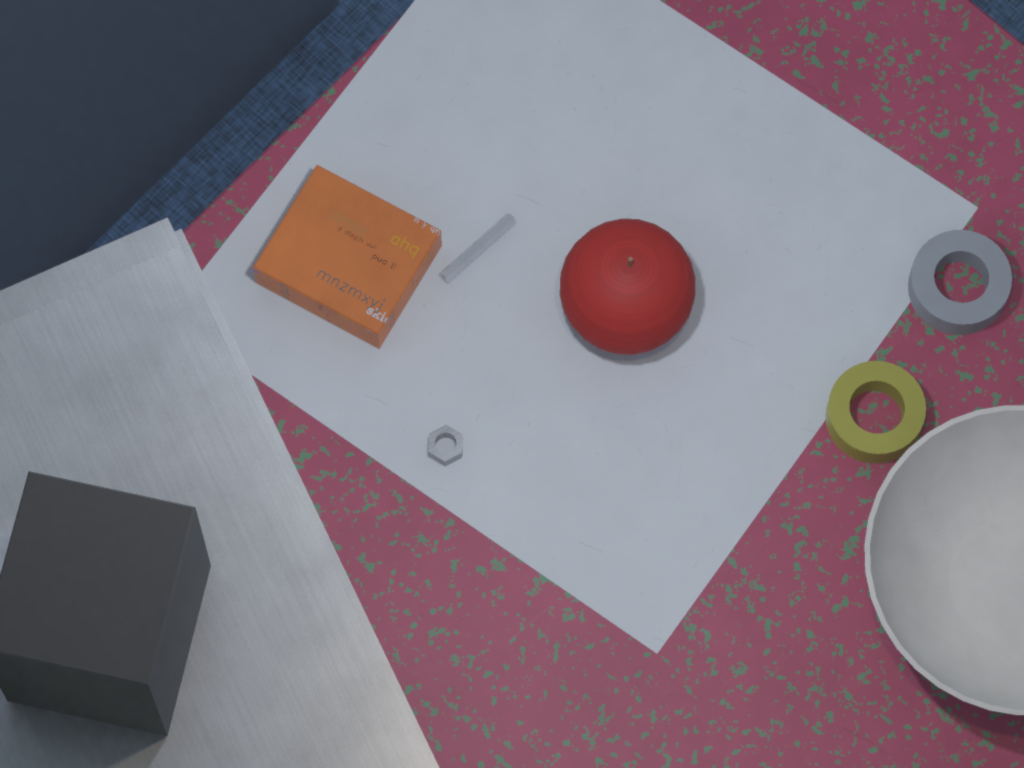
Operator: closer one? the roll of tape @ x=889, y=385 / the box @ x=100, y=602
A: the roll of tape B: the box
Robot: B
Operator: i need the depth for the nut @ x=449, y=434
A: 7 ft B: 12 ft
Robot: A
Operator: For this image, determine the depth of the driver bit @ x=477, y=247.
A: 7 ft B: 3 ft
Robot: A
